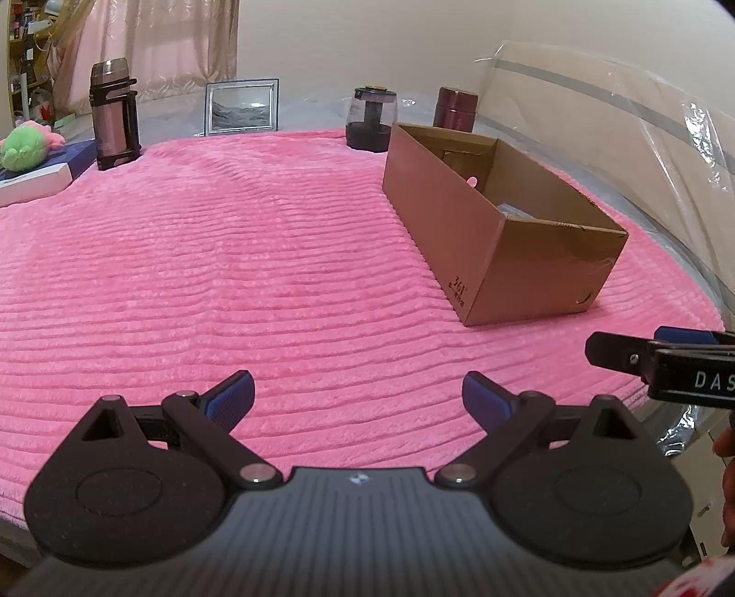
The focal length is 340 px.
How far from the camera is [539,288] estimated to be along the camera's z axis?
1.098 feet

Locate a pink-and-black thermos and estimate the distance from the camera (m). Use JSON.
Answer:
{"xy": [112, 115], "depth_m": 0.591}

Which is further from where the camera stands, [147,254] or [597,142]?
[597,142]

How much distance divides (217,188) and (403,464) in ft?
1.747

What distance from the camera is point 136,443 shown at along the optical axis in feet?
0.199

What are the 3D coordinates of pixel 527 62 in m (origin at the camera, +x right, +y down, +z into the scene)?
(0.792, -1.069, 1.202)

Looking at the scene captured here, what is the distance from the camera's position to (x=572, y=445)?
6.1 cm

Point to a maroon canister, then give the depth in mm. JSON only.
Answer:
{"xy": [455, 110], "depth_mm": 795}

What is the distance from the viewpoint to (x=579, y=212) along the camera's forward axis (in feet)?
1.308

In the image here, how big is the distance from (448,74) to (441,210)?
4.861 ft

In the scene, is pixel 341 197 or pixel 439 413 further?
pixel 341 197

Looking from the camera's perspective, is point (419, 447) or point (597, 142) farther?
point (597, 142)

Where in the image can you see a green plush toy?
[23, 147]

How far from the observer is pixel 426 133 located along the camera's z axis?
529mm

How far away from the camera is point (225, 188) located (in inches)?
21.99

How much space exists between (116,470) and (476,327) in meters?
0.345

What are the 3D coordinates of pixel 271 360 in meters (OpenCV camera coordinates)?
(-0.077, 0.062, 0.294)

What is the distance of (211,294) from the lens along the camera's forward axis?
347 millimetres

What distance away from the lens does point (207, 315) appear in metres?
0.322

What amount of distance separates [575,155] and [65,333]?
4.950 ft
